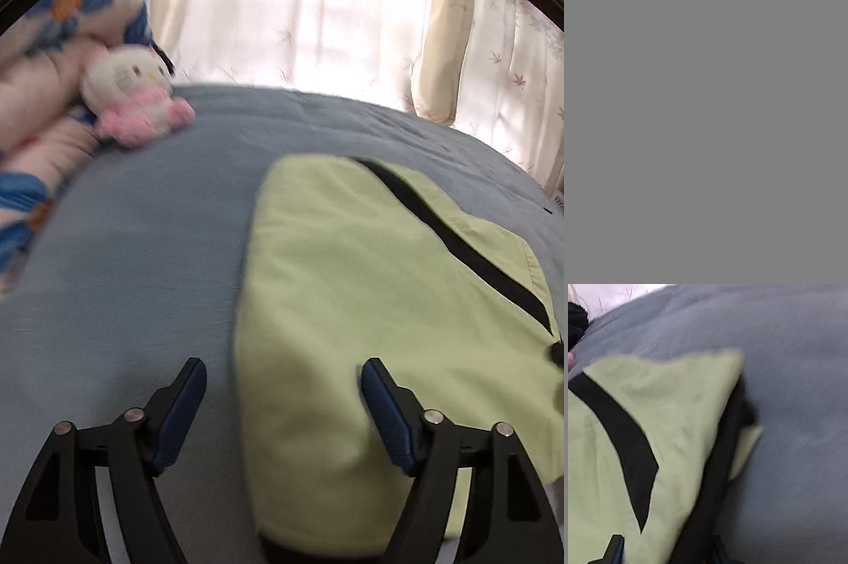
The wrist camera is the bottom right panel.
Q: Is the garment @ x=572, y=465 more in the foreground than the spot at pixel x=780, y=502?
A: nope
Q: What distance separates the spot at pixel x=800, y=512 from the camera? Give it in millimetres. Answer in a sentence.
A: The z-distance from the camera to the spot at pixel x=800, y=512 is 125 mm.
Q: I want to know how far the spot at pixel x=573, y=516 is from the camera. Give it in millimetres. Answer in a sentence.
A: The range from the camera to the spot at pixel x=573, y=516 is 142 mm.
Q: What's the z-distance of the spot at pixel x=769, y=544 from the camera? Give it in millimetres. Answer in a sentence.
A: Looking through the camera, the spot at pixel x=769, y=544 is about 119 mm away.
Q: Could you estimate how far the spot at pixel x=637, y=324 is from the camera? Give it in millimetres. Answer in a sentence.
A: The distance from the camera to the spot at pixel x=637, y=324 is 505 mm.
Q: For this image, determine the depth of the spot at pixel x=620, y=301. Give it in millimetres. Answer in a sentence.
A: By my estimate, the spot at pixel x=620, y=301 is 809 mm from the camera.
